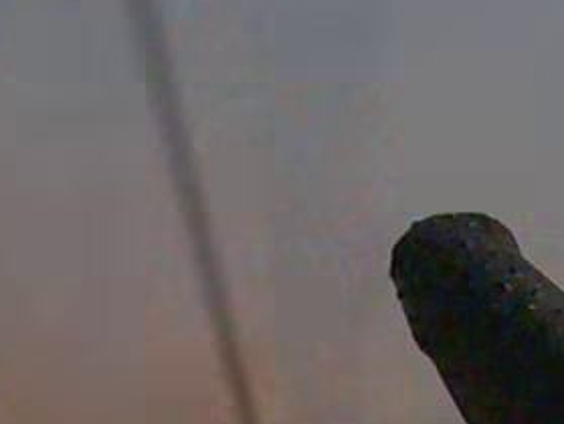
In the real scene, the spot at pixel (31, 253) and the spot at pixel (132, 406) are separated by 7.1 cm, point to point.
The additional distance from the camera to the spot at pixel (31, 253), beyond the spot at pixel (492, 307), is 11.2 cm.
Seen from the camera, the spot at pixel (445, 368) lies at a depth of 9.7 cm.
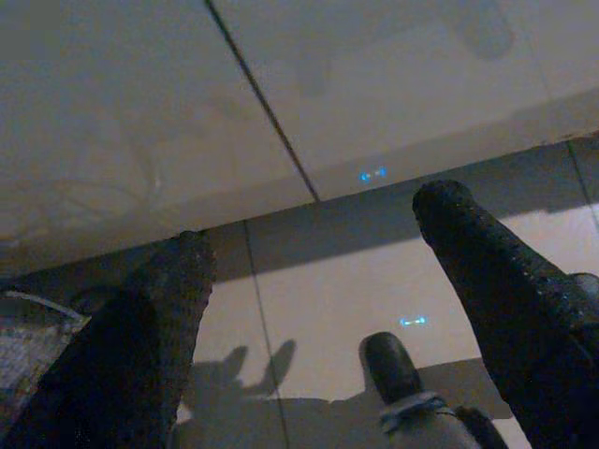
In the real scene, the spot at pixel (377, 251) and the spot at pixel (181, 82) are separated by 46.5 cm, point to point.
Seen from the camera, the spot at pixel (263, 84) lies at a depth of 24.9 cm.
